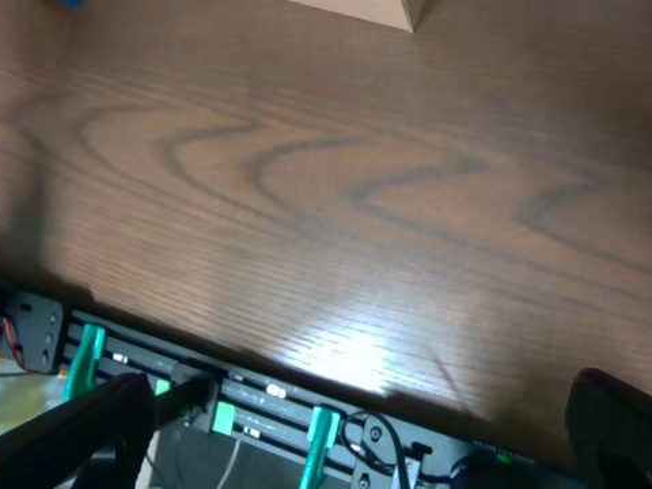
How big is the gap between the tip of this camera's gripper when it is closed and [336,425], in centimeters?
26.9

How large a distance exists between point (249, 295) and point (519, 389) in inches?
9.24

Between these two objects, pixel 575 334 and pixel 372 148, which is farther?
pixel 372 148

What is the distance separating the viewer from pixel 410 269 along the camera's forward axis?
35.1 centimetres

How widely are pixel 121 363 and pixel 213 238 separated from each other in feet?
0.473

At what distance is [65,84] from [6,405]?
32.2cm

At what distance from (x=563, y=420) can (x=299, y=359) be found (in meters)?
0.210

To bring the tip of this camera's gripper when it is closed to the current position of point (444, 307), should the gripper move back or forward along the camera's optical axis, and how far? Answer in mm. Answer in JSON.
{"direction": "forward", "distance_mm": 246}

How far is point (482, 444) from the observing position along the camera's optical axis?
0.309 meters

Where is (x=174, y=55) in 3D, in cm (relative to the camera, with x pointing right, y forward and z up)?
(-14.4, 42.9, 18.1)

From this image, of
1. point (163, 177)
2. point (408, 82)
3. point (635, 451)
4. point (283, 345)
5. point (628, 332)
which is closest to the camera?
point (635, 451)

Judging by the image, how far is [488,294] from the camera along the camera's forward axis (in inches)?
13.03

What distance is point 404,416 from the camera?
34.0 cm

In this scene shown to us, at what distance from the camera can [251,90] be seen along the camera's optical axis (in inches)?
15.81

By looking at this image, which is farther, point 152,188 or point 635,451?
point 152,188

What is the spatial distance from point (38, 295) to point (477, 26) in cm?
46.4

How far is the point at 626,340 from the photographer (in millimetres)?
299

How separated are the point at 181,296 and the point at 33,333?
0.488ft

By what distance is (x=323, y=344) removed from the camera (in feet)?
1.223

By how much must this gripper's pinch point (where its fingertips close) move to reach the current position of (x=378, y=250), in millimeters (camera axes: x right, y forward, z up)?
(37, 265, 29)

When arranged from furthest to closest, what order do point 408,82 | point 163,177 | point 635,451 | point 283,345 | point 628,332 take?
point 163,177
point 283,345
point 408,82
point 628,332
point 635,451

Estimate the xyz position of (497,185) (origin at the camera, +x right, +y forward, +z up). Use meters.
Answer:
(0.133, 0.331, 0.045)

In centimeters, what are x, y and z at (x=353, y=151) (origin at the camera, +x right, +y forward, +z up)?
(2.4, 36.9, 7.8)

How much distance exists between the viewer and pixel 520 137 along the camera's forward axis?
0.326 meters

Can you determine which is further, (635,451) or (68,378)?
(68,378)

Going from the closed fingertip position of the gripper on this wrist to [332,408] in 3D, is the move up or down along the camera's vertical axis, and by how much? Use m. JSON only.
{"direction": "down", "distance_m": 0.096}

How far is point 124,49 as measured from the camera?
1.471 feet
